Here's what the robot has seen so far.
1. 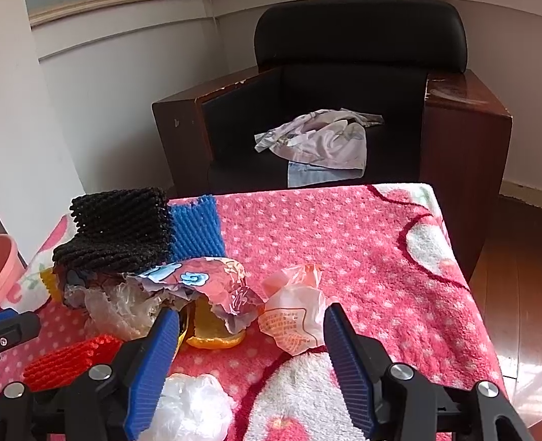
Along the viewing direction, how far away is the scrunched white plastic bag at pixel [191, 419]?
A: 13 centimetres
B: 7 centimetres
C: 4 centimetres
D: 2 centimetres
A
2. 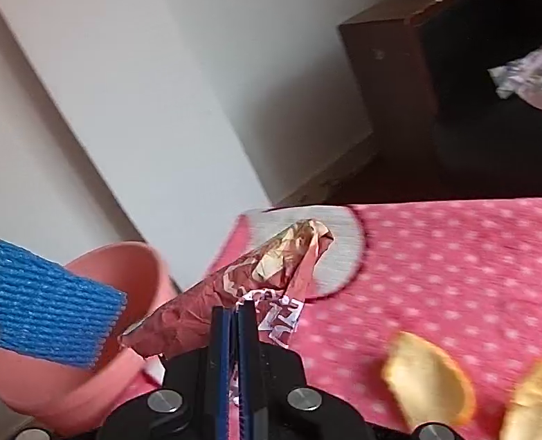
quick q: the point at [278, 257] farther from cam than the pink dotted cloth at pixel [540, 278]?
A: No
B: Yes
A
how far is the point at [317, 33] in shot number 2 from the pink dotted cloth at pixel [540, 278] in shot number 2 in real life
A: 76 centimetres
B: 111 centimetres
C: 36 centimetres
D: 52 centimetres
B
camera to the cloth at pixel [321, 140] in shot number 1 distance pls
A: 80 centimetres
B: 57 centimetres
A
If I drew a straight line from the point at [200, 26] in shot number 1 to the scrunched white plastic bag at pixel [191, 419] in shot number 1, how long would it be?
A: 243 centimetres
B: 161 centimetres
B
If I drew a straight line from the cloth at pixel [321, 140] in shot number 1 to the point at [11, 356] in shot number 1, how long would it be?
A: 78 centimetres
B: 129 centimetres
A
